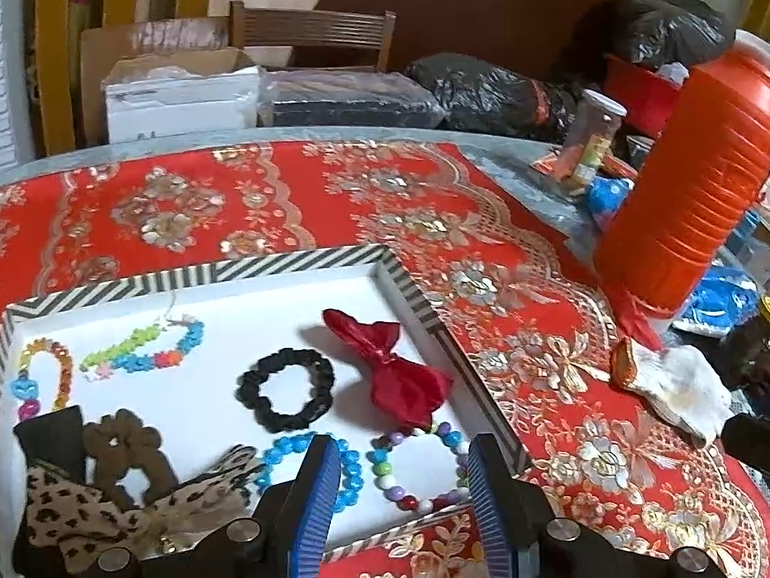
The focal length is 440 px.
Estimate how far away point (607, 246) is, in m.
0.45
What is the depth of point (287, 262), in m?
0.34
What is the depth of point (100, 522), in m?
0.17
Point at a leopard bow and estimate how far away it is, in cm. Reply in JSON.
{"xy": [90, 515], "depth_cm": 16.3}
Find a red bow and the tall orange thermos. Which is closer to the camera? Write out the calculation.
Red bow: pixel (397, 372), depth ≈ 30.0 cm
Tall orange thermos: pixel (688, 188), depth ≈ 34.4 cm
Comparison: 30.0 < 34.4
Answer: red bow
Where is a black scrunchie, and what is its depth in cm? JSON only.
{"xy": [285, 390], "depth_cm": 29.4}
